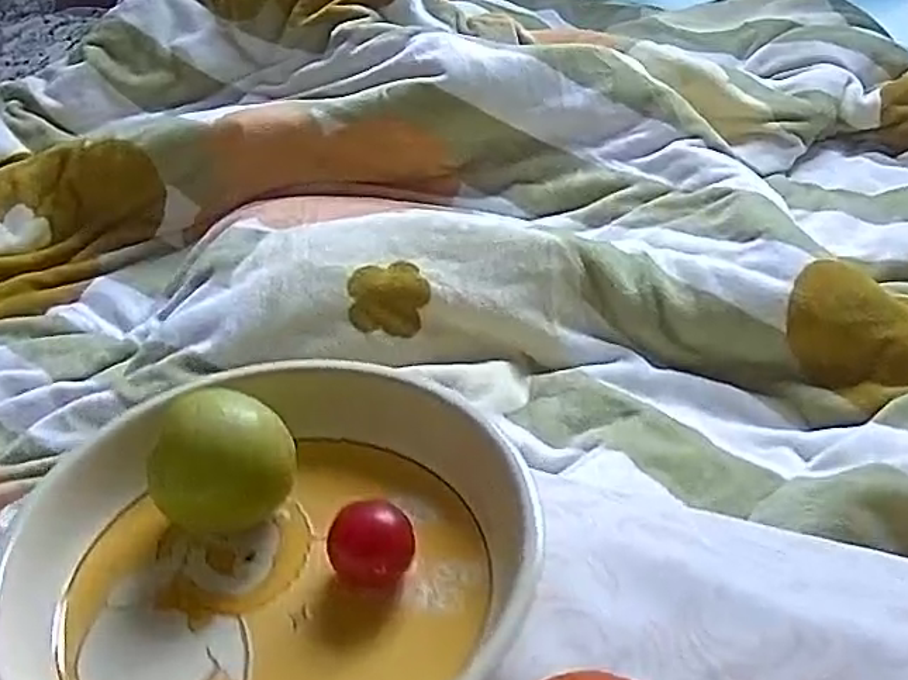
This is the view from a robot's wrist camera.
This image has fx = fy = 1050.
Q1. Which object would measure longer with a ruler, the green fruit near (225, 461) or the small glossy red round fruit near (373, 544)?
A1. green fruit

Q2. In this photo, with respect to the green fruit near (225, 461), does the small glossy red round fruit near (373, 544) appear left or right?
A2. right

